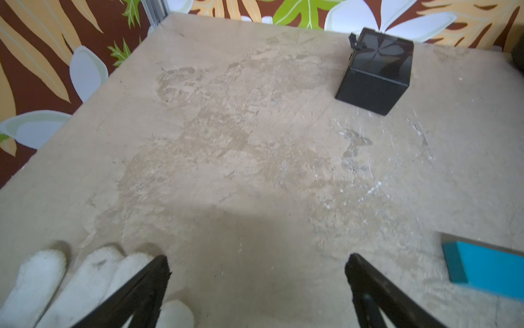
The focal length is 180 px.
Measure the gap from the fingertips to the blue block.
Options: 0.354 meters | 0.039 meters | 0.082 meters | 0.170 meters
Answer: 0.170 meters
